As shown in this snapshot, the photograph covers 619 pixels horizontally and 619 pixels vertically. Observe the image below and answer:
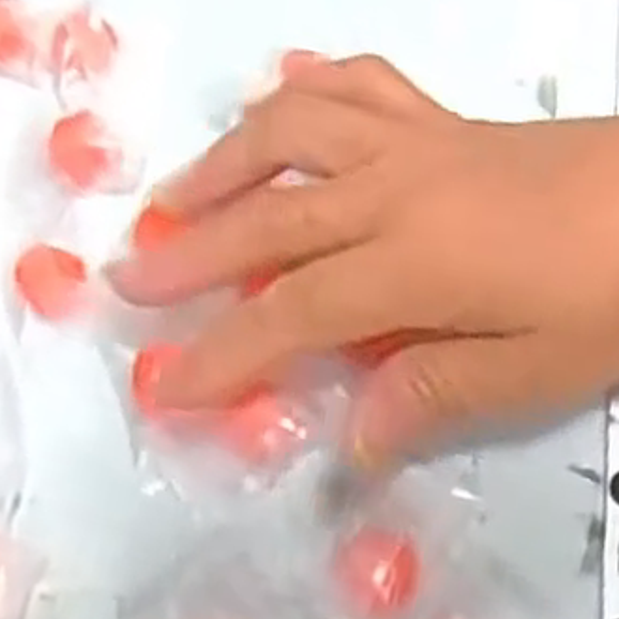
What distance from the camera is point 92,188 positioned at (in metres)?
0.399

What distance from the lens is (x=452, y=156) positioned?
1.024 ft

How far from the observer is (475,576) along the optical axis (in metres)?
0.327

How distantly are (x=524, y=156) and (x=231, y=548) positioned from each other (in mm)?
126

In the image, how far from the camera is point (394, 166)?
0.311 m

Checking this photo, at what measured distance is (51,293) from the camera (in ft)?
1.234

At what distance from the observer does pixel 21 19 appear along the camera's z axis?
0.424 meters

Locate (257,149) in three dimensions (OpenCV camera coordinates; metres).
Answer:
(-0.013, -0.041, 0.328)

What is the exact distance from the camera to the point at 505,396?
0.315 meters

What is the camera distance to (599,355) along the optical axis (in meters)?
0.310

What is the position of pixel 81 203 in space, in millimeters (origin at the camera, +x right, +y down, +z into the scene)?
(-69, -32, 399)

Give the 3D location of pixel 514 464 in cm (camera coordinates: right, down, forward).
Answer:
(5.4, 4.1, 34.1)

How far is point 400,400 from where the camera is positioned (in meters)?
0.310
